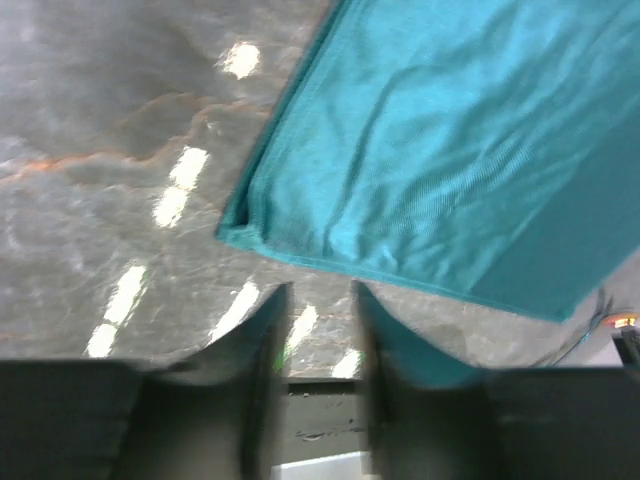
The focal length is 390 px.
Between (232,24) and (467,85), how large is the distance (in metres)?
0.127

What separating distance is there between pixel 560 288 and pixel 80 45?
48.4 centimetres

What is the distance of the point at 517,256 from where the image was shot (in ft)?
1.151

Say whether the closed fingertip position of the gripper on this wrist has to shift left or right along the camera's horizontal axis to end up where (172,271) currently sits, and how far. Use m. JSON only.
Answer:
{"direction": "left", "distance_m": 0.079}

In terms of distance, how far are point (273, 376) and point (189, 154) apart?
4.45 inches

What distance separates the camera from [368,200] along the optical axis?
0.231 metres

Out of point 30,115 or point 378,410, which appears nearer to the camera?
point 378,410

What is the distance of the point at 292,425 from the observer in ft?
1.216

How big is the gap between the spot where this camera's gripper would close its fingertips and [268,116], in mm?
82

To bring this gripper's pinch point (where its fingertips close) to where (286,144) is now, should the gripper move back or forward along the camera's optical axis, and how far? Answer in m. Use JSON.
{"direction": "forward", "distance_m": 0.037}

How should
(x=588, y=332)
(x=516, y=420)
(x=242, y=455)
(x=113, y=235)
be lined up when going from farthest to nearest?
(x=588, y=332)
(x=113, y=235)
(x=242, y=455)
(x=516, y=420)

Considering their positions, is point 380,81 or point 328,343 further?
point 328,343

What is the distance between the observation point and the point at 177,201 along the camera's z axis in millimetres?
181

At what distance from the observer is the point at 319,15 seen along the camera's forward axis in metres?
0.156

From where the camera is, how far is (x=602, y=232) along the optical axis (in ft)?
1.297

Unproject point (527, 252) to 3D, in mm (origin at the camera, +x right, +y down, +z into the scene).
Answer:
(184, 10, 354)

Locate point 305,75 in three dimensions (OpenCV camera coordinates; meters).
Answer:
(-0.009, -0.072, 0.169)

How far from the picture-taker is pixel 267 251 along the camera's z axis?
223mm

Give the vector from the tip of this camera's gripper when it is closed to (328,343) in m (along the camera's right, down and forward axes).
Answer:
(0.004, 0.062, 0.161)

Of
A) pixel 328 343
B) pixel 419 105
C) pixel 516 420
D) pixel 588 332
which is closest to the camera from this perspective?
pixel 516 420

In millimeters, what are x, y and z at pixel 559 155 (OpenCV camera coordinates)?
(170, -63, 282)

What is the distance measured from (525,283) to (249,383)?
1.285 ft

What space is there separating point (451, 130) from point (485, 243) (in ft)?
0.412

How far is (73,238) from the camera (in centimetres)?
17.1

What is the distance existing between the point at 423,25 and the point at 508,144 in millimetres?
111

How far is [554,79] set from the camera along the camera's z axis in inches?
9.16
